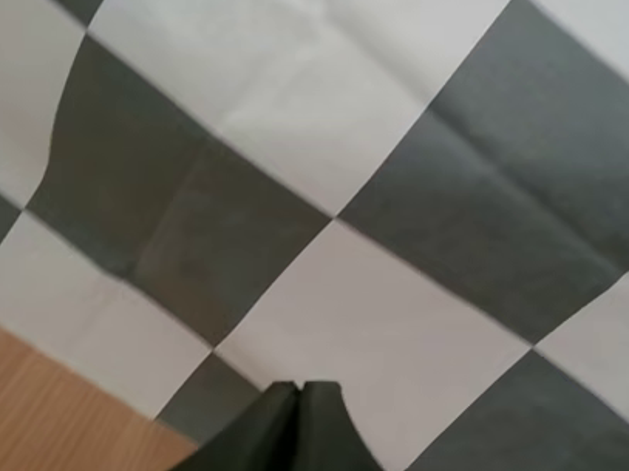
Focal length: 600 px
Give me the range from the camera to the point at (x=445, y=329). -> around 369 mm
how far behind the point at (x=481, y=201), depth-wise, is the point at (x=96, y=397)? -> around 118 mm
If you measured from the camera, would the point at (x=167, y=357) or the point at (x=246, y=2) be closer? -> the point at (x=246, y=2)
